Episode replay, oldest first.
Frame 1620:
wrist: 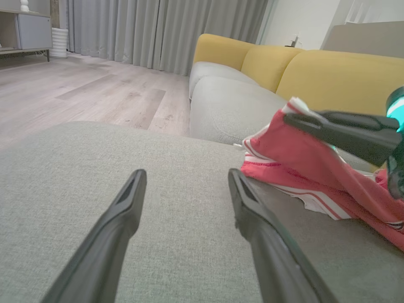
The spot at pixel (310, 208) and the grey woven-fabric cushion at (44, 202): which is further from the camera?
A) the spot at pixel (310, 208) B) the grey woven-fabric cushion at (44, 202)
A) the spot at pixel (310, 208)
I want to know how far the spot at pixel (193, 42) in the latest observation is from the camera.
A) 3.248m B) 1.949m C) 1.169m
A) 3.248m
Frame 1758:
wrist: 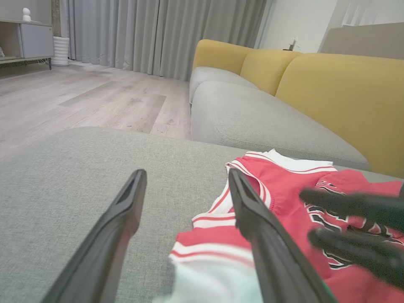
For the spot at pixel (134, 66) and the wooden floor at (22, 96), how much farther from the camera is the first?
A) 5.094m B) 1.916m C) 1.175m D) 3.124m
B) 1.916m
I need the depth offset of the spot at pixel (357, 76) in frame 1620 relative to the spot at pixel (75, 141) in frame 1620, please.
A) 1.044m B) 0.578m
B) 0.578m
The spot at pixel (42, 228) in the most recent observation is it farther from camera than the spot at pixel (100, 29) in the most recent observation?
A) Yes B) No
B) No
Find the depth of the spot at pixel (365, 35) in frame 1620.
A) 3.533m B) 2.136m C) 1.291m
C) 1.291m
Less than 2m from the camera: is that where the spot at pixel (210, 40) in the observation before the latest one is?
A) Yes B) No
B) No
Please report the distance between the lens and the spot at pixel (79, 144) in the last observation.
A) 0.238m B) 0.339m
B) 0.339m
